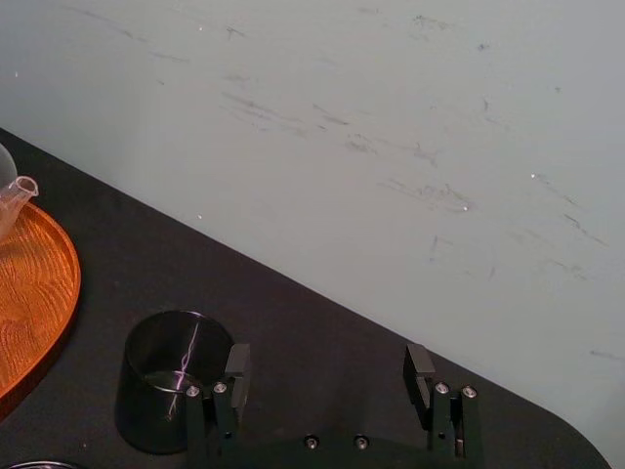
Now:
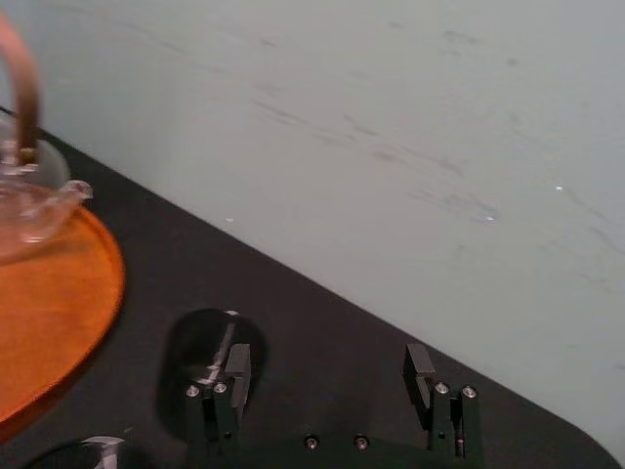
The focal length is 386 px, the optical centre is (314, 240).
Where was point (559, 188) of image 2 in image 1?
[533, 175]
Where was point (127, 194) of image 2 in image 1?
[87, 192]
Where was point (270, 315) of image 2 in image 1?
[243, 314]
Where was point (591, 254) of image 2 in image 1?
[564, 242]
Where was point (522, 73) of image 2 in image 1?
[494, 59]
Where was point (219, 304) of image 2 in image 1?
[187, 305]
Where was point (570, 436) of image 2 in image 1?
[547, 423]
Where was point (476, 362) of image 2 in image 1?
[454, 354]
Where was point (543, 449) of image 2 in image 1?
[522, 439]
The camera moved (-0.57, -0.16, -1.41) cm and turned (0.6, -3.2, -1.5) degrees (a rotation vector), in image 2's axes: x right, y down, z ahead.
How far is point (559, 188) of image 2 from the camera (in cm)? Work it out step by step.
Match in image 1: (533, 175)
Lens distortion: small
Without the rotation = (533, 175) rotated by (-0.6, 3.2, 1.5) degrees = (564, 183)
Shift in x = 564 - 559 = 5 px, too small to triangulate
Estimated depth ~ 34.9 cm
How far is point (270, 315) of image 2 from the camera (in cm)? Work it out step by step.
Match in image 1: (243, 314)
Lens distortion: small
Without the rotation = (243, 314) rotated by (-0.6, 3.2, 1.5) degrees = (263, 316)
Shift in x = 263 - 270 = -7 px, too small to triangulate
Estimated depth ~ 38.3 cm
